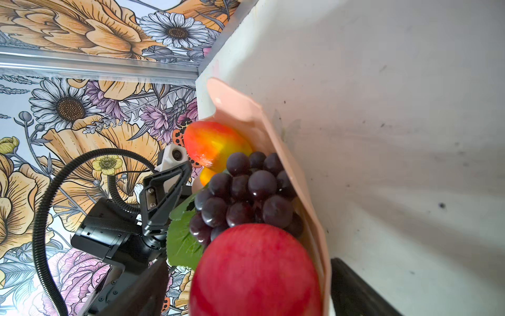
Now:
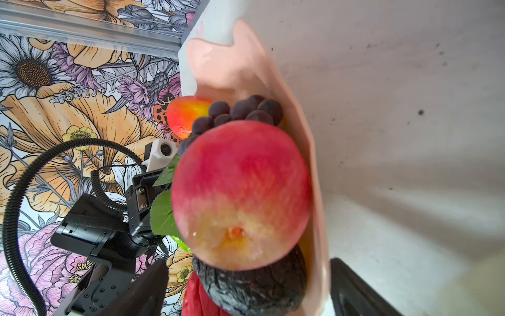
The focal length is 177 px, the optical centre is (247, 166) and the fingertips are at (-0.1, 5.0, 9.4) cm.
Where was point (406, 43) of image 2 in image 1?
[422, 132]
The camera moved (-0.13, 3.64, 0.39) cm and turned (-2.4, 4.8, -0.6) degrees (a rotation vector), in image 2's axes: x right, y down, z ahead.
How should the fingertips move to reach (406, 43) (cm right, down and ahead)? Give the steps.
In image 1: (422, 132)
Lens distortion: small
Without the rotation = (422, 132) rotated by (2.4, -4.8, 0.6) degrees = (396, 129)
Parallax in y = 129 − 43 = 86 px
Pixels from centre = 129 − 166 = -37 px
Depth = (focal length × move down − pixels from centre × move ahead) / parallax = (177 × 3.64 − (-37) × 0.39) / 86 = (644.28 − (-14.43)) / 86 = 658.71 / 86 = 7.7 cm
Right of the camera ≈ 6.9 cm
Down from the camera ≈ -5.0 cm
From the fingertips = (right, down, depth) − fingertips = (6.9, -5.0, 7.7) − (-0.1, 5.0, 9.4) = (7.0, -10.0, -1.7) cm
Would closing now pinch that exact spot? no
